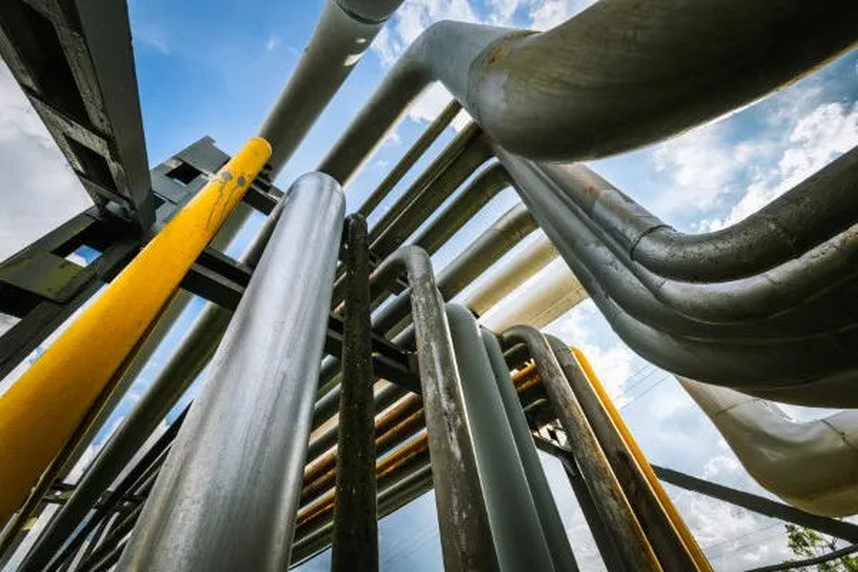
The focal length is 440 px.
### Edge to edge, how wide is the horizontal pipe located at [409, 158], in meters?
0.133

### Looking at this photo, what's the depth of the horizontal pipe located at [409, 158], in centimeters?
445.8

